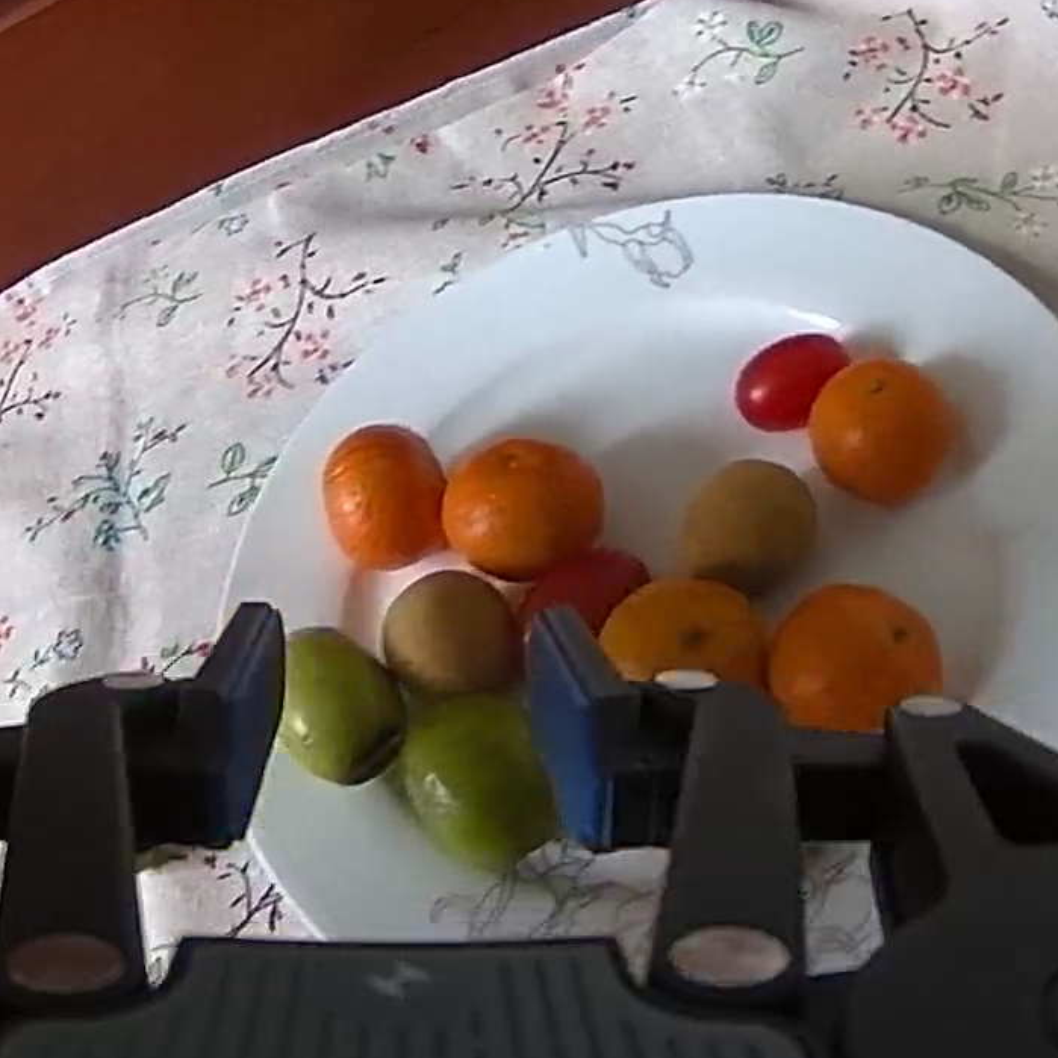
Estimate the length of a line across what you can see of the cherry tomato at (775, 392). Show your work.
True size: about 2.5 cm
Endpoints: (751, 425), (818, 335)
Size in pixels = sqrt((818 - 751)^2 + (425 - 335)^2) = 112 px
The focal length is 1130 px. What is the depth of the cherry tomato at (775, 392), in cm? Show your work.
Depth = focal length * true size / size in pixels = 1130 * 2.5 / 112 = 25.2 cm
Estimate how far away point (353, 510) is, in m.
0.25
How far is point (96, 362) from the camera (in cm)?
36.9
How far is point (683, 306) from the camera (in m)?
0.27
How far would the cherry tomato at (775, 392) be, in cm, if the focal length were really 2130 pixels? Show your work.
Depth = focal length * true size / size in pixels = 2130 * 2.5 / 112 = 47.5 cm
